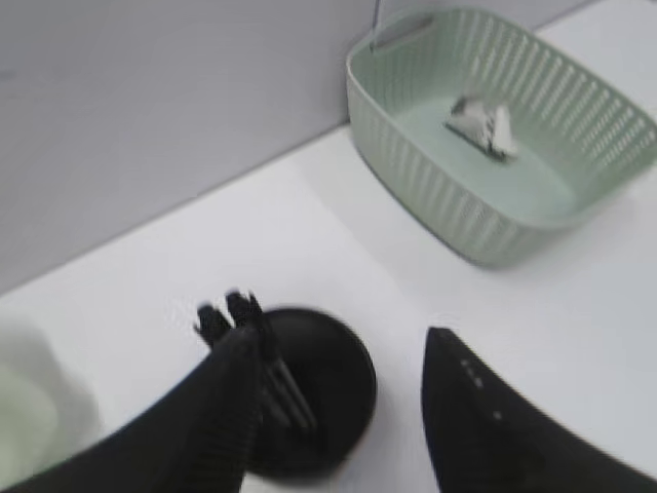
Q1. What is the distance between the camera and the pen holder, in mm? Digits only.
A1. 246

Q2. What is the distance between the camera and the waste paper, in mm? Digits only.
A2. 436

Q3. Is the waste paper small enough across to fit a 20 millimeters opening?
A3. No.

